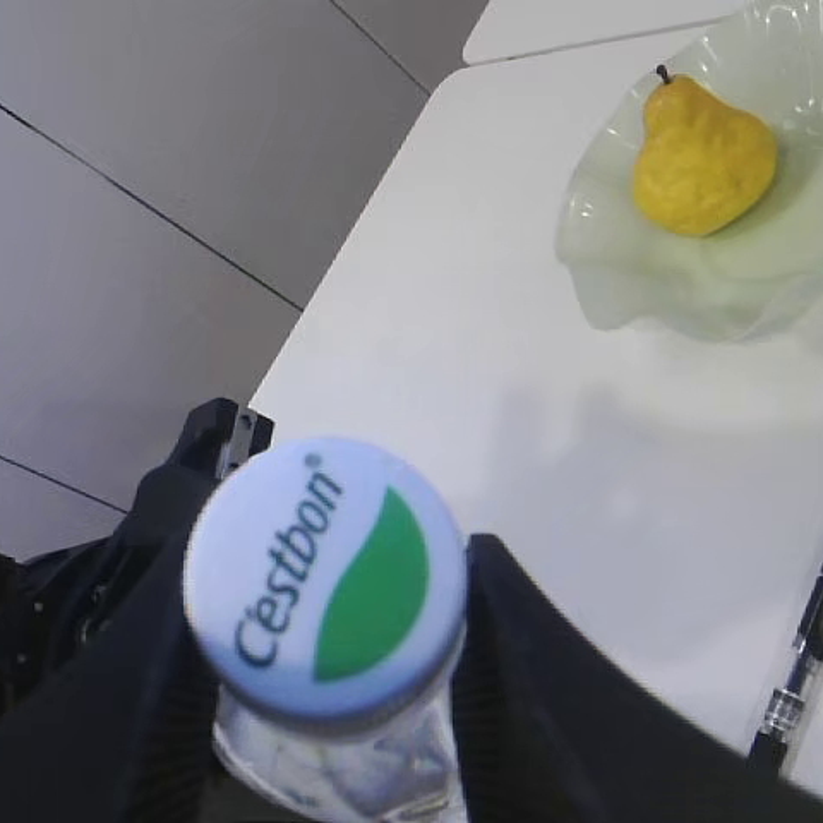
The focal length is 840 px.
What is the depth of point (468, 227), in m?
0.693
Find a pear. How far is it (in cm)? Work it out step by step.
Location: (703, 163)
Edges: (645, 133), (757, 201)
Span in the image = sqrt((757 - 645)^2 + (201 - 133)^2) = 131 px
Real span: about 7.1 cm
Depth = focal length * real span / span in the image = 840 * 7.1 / 131 = 45.5 cm
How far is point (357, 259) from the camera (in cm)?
81.1
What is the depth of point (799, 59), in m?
0.478
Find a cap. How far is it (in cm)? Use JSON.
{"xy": [331, 576], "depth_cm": 9.3}
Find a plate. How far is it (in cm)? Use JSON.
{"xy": [642, 285], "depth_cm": 48.0}
